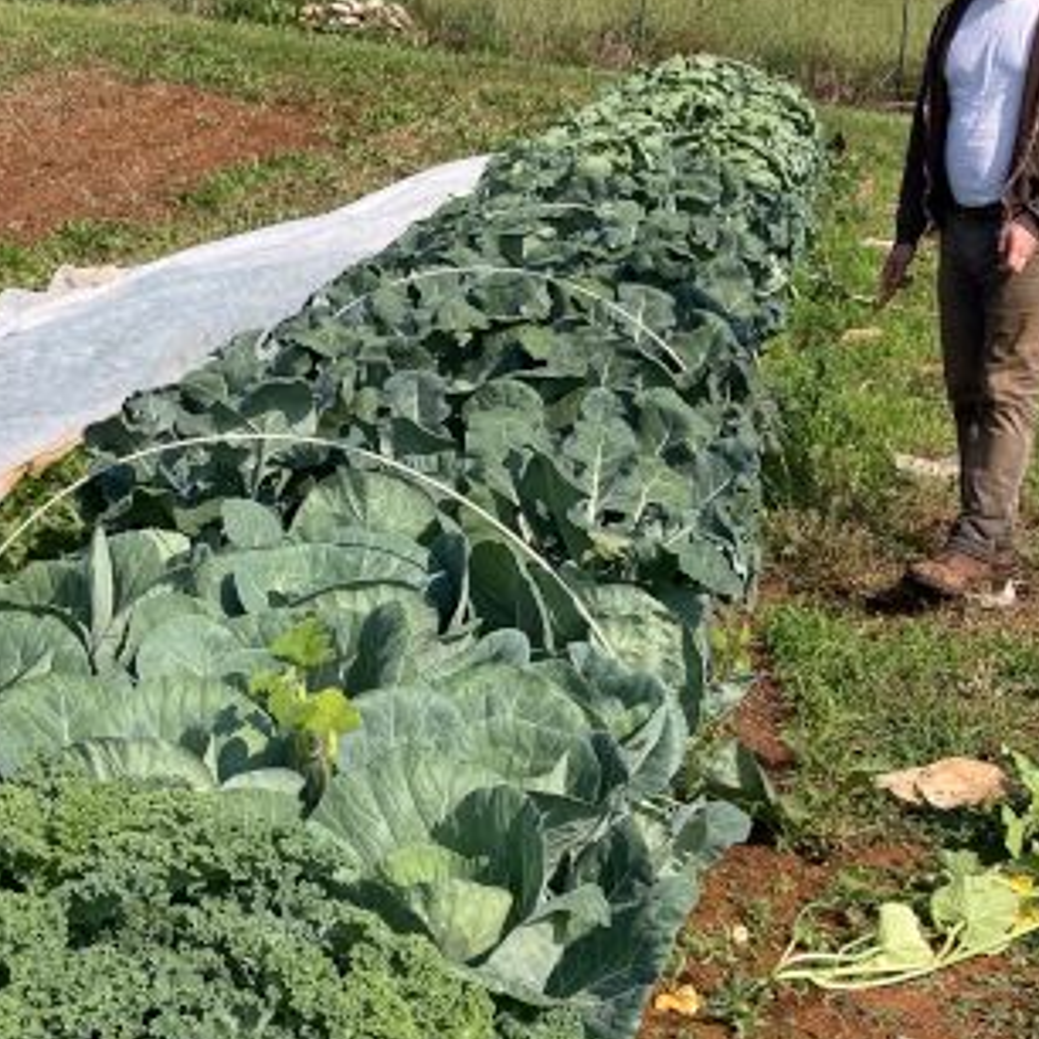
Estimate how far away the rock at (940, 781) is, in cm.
466.8
